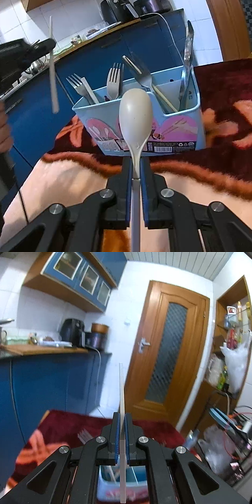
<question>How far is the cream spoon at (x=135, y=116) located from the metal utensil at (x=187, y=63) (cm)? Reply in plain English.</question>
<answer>The cream spoon at (x=135, y=116) and the metal utensil at (x=187, y=63) are 11.5cm apart.</answer>
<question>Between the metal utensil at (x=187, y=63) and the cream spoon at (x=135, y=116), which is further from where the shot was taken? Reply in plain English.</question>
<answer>Of the cream spoon at (x=135, y=116) and the metal utensil at (x=187, y=63), the more remote from the camera is the metal utensil.</answer>
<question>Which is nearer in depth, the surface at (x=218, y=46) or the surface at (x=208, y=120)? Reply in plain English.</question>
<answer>In the comparison between the surface at (x=218, y=46) and the surface at (x=208, y=120), the closer to the camera is the surface at (x=208, y=120).</answer>
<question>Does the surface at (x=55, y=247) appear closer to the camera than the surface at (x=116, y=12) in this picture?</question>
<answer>yes</answer>
